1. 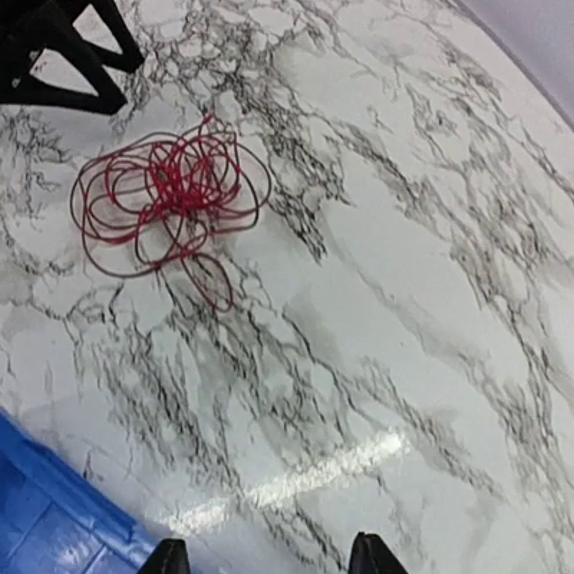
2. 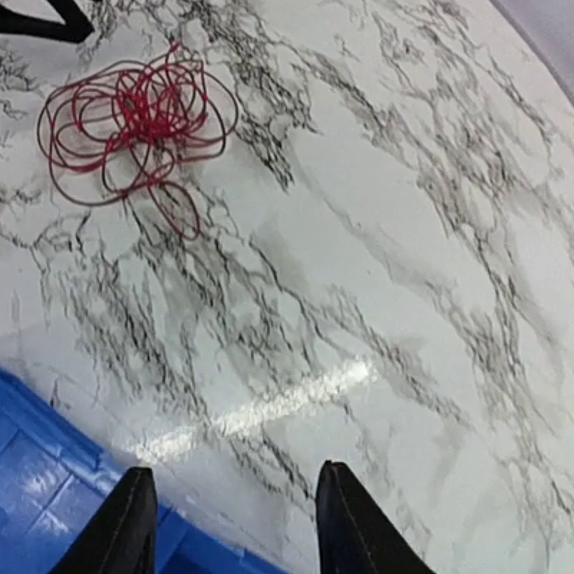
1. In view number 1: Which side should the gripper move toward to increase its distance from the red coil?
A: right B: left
A
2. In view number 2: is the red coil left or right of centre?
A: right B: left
B
